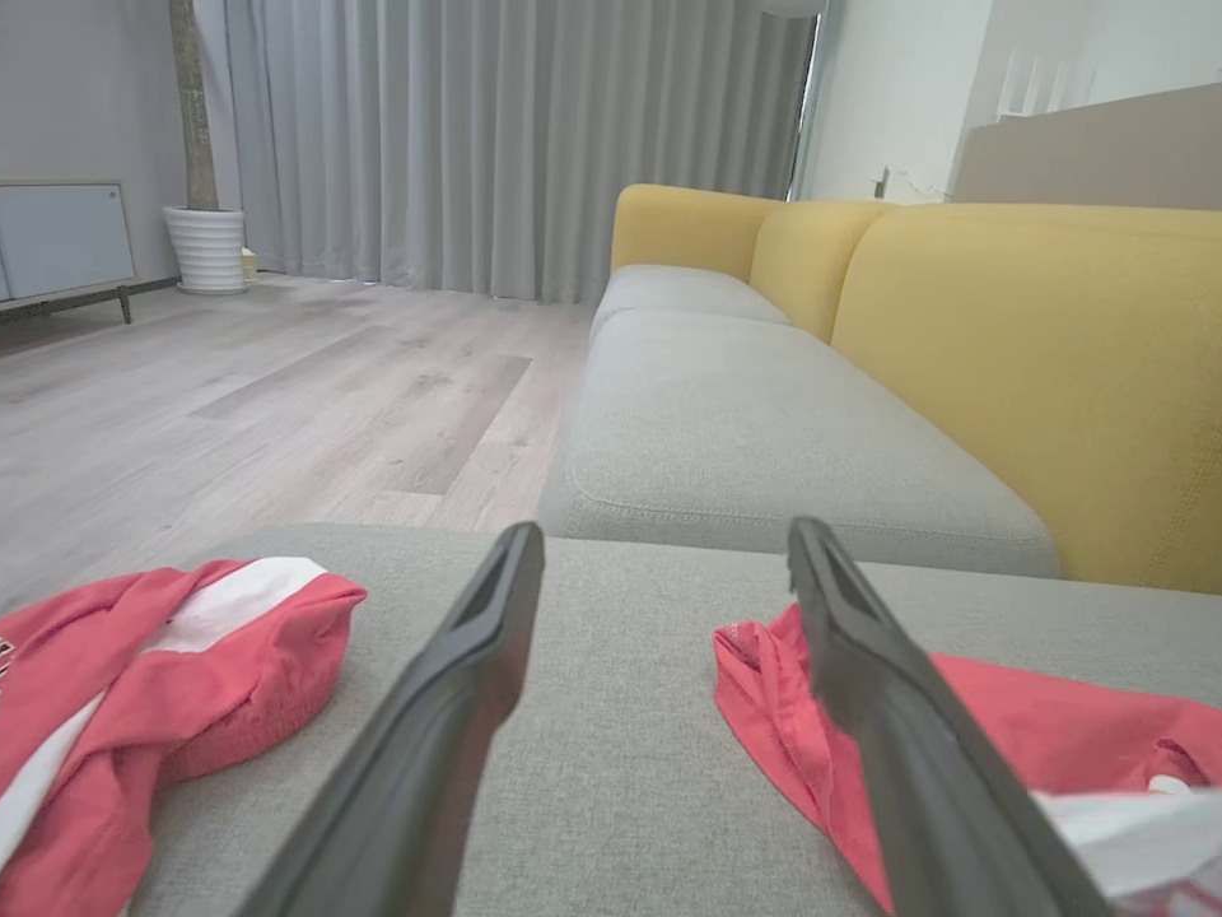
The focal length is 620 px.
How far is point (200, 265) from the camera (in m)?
2.792
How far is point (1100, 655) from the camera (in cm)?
37.6
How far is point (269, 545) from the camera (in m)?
0.432
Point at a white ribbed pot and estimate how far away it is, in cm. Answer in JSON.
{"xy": [205, 231], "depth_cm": 273.5}
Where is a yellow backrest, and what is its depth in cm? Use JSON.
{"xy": [1195, 367], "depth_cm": 57.5}
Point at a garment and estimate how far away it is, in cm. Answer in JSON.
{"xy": [143, 679], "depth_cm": 23.3}
